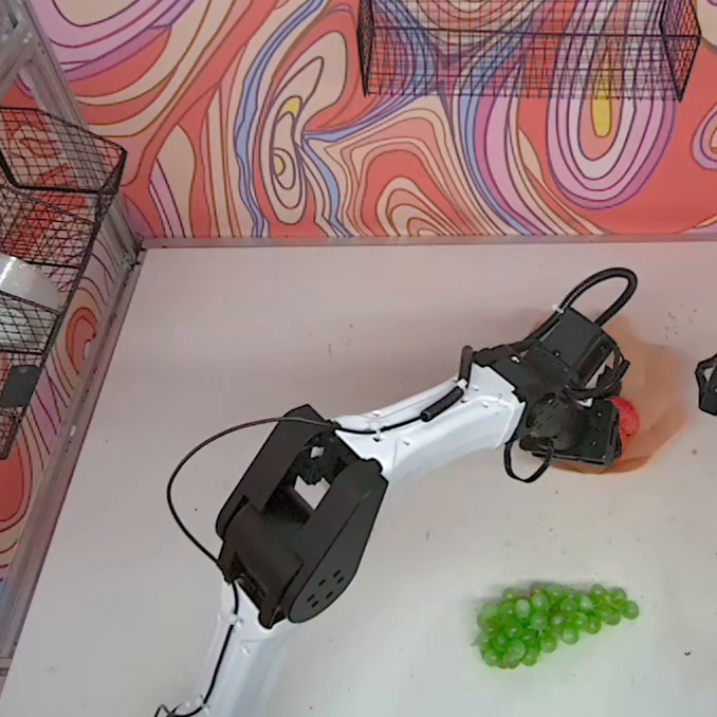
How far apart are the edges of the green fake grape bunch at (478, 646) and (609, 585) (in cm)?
15.7
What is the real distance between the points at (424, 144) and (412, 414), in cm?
64.7
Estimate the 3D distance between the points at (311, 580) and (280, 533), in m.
0.039
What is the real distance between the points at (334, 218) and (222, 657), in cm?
77.9
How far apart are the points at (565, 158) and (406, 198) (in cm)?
25.4
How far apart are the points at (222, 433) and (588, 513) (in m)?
0.544
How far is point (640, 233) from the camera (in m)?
1.277
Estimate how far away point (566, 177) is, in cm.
119.9
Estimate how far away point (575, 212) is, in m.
1.252
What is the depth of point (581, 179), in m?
1.206
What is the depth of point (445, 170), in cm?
118.7
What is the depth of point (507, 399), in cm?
65.2
